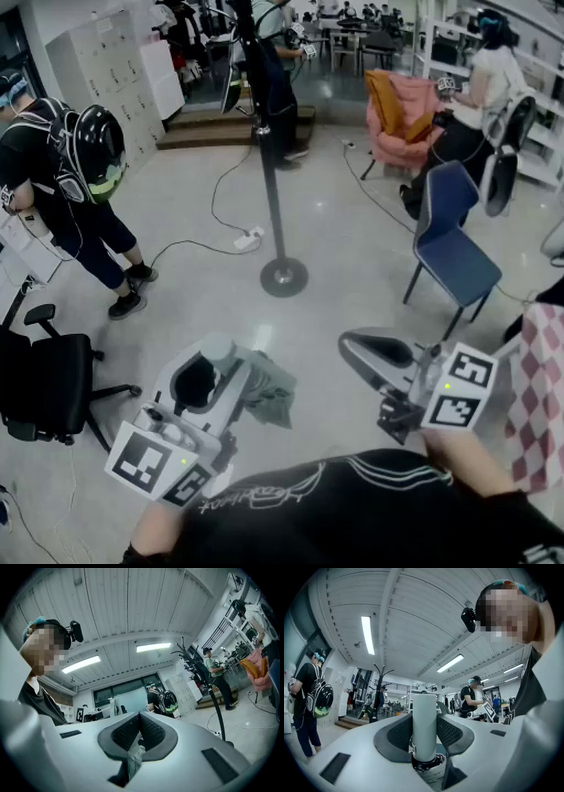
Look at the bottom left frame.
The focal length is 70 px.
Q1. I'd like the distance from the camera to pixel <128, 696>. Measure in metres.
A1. 3.23m.

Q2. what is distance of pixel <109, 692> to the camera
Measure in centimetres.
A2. 316cm.

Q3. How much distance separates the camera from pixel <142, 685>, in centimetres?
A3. 354cm.

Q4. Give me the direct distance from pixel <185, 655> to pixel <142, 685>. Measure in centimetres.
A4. 288cm.

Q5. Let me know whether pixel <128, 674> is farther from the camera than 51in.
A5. Yep.

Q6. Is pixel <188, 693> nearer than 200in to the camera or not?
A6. Yep.

